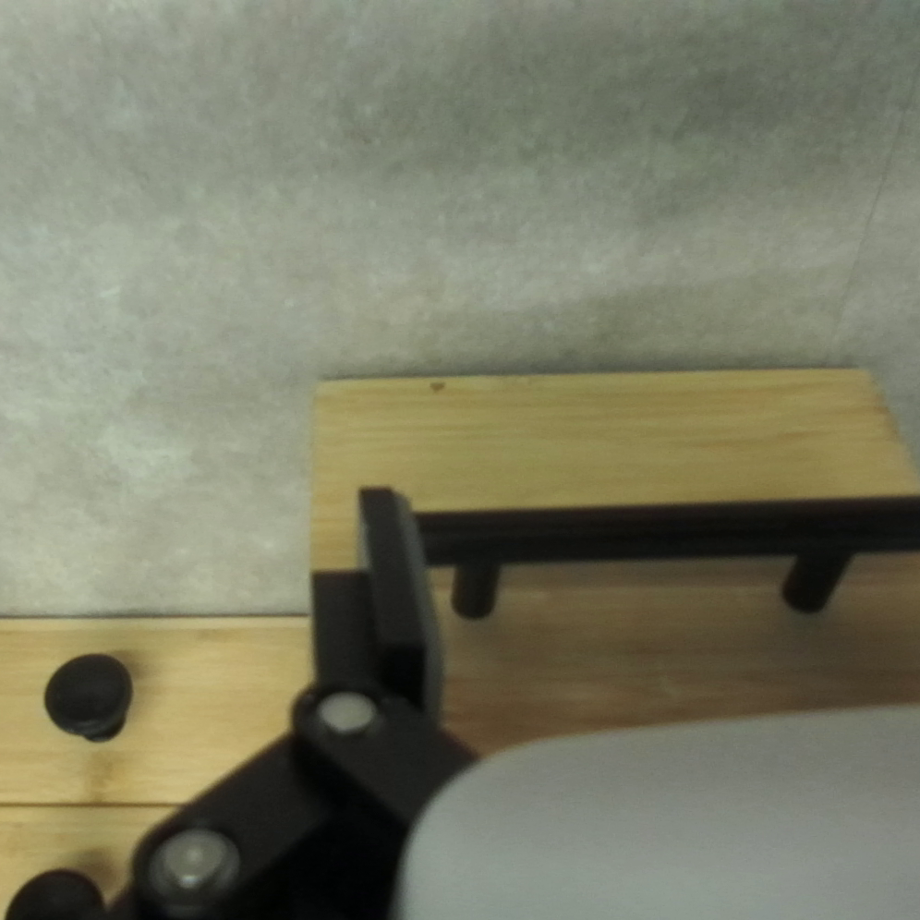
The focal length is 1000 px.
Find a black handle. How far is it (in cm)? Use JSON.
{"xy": [88, 694], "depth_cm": 36.1}
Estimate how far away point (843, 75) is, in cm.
21.0
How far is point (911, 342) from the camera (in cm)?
27.2
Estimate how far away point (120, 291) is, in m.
0.27
